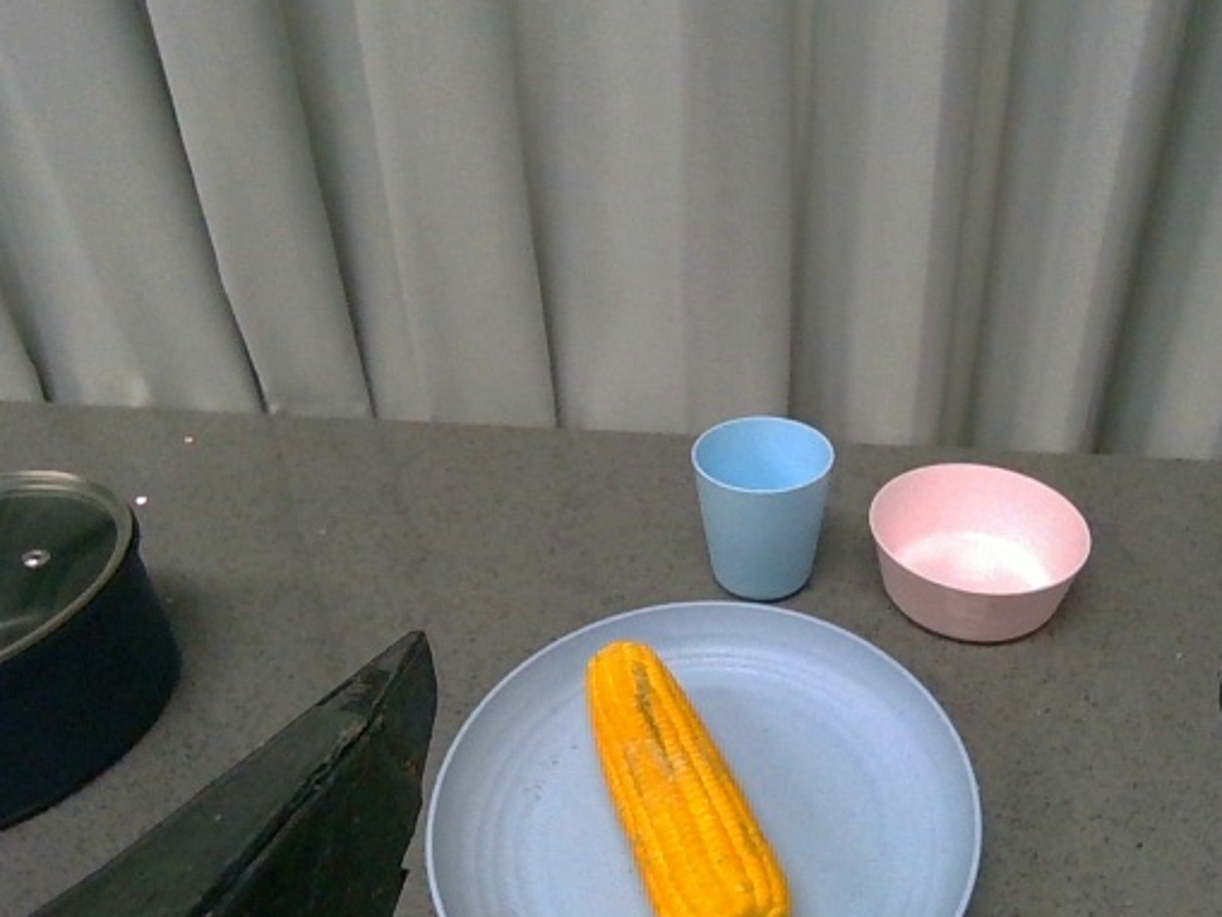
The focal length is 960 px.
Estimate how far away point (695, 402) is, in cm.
68.6
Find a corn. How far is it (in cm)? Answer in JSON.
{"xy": [711, 872], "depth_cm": 33.6}
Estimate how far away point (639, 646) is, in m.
0.443
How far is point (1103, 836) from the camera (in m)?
0.407
